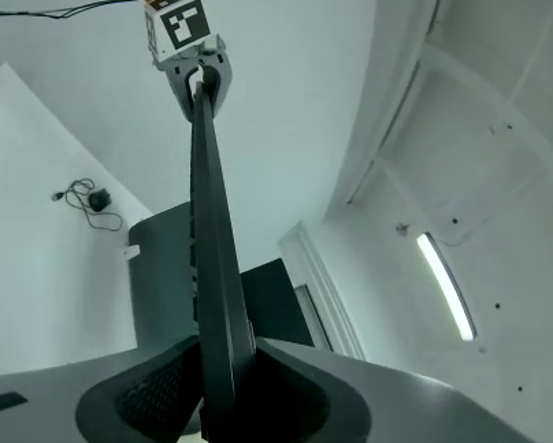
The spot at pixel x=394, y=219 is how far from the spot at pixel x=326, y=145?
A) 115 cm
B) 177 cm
B
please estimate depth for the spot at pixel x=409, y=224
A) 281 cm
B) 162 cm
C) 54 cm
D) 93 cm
A
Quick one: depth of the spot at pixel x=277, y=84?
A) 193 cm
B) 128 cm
B
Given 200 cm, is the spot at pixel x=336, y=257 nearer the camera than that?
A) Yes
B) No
B
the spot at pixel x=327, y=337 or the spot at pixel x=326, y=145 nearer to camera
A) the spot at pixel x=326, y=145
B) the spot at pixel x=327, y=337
A
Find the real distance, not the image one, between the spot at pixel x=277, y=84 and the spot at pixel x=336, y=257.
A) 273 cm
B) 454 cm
A
